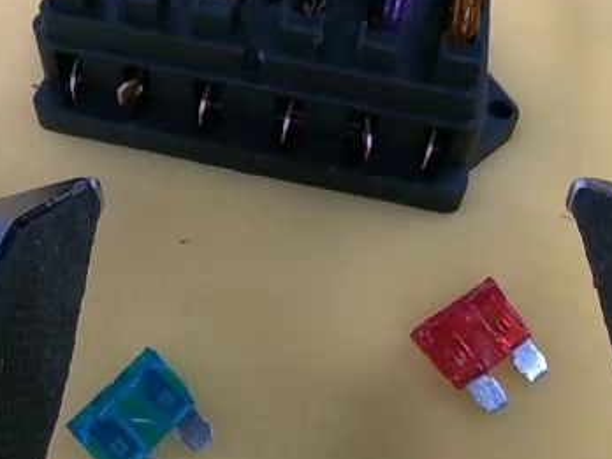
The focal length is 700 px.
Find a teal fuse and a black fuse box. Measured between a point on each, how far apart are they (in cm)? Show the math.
Teal fuse: pixel (146, 403), depth ≈ 12.1 cm
Black fuse box: pixel (231, 51), depth ≈ 13.9 cm
Gap across the image ≈ 6.5 cm
Depth gap = 13.9 - 12.1 = 1.8 cm
Total distance = √(gap across the image² + depth gap²) = √(6.5² + 1.8²) = 6.7 cm
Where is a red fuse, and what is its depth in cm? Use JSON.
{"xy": [477, 331], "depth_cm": 12.6}
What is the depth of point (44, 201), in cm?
8.5
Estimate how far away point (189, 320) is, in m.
0.134
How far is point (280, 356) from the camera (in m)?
0.129
